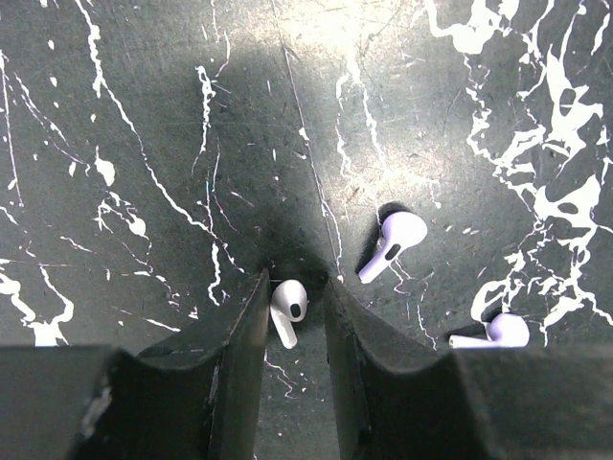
- How far is the surface at (456, 255) from where the picture was taken? Round it.
- 0.15 metres
- Does the gap between the lens and the surface at (208, 432) exceed 0.042 metres? Answer yes or no.
- yes
- Give me the range from the camera to the surface at (324, 377). Round it.
- 0.17 metres
- From the camera's viewpoint, is the surface at (323, 358) closer in than the surface at (317, 167)? Answer yes or no.
- no
- What's the depth to the surface at (527, 428)? Round it.
- 0.03 metres
